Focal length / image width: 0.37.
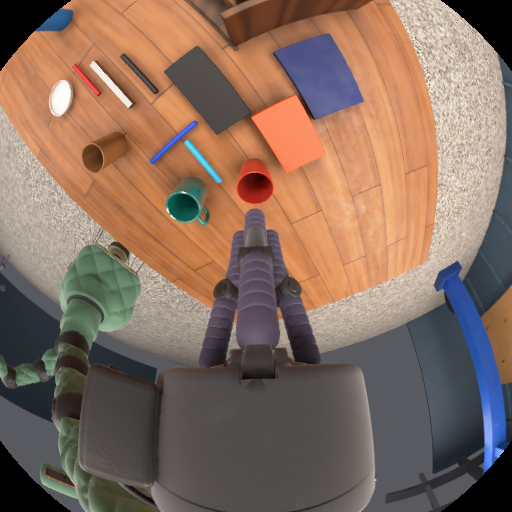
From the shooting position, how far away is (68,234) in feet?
4.78

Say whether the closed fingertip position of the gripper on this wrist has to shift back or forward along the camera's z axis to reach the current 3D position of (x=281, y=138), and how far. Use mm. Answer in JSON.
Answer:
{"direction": "forward", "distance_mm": 162}

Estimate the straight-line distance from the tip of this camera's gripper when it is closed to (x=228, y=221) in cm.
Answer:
37.3

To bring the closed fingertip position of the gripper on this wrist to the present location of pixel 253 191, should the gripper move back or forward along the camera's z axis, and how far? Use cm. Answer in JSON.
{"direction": "forward", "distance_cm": 23.9}

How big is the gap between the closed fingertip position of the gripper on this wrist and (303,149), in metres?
0.27

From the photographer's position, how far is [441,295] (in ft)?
9.12

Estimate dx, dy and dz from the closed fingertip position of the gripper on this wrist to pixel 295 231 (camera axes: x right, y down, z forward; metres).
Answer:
(0.110, -0.056, 0.384)

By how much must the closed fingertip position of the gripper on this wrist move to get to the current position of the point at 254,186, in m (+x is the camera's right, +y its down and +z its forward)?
(-0.003, -0.136, 0.253)

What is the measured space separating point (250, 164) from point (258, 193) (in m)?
0.06

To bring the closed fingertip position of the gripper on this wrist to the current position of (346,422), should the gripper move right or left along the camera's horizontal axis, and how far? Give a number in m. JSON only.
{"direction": "right", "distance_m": 0.022}

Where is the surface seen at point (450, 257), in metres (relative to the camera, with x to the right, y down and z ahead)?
(3.030, 0.023, 1.852)

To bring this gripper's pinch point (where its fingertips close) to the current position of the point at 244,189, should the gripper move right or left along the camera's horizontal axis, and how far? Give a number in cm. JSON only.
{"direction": "left", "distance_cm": 2.3}

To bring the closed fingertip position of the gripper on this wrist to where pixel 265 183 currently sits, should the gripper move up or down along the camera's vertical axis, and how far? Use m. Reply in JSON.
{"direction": "up", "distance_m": 0.138}

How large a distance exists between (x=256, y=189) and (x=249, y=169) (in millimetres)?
71

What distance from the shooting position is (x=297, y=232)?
0.52m

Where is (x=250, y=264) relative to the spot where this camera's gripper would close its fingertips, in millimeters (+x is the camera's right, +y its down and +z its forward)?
(-2, 15, -57)

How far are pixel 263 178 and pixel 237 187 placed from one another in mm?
103

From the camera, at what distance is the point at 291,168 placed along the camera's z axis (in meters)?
0.34

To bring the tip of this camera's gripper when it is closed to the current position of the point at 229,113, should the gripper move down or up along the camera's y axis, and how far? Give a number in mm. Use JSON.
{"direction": "up", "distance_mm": 251}

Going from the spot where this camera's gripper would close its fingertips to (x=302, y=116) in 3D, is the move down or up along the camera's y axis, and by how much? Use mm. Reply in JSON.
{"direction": "up", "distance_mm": 231}
